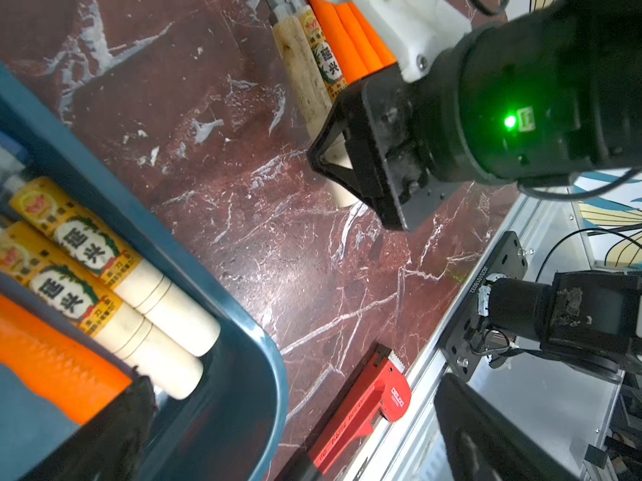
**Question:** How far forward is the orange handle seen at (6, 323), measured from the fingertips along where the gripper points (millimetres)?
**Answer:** 42

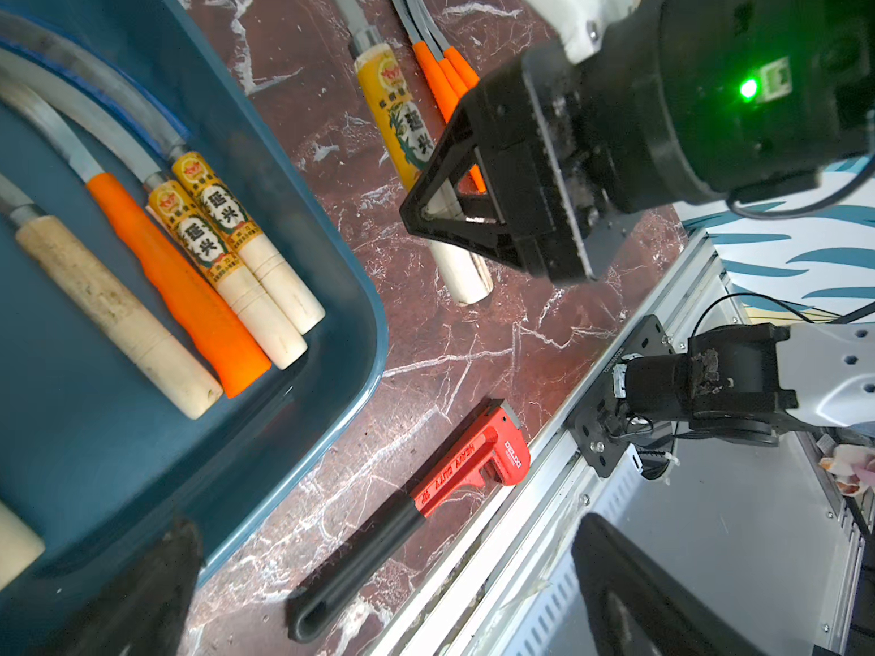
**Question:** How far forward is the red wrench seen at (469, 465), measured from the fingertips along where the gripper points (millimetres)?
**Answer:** 159

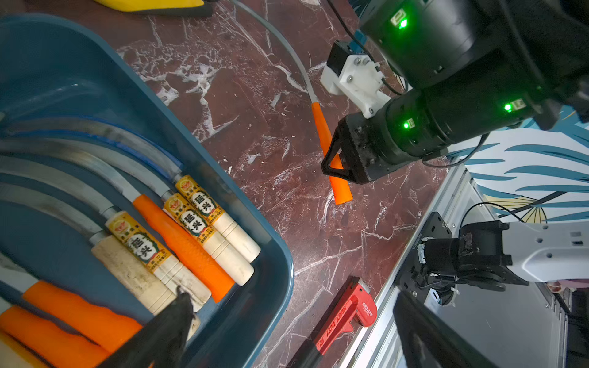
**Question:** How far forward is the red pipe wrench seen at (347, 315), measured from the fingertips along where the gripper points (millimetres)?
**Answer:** 128

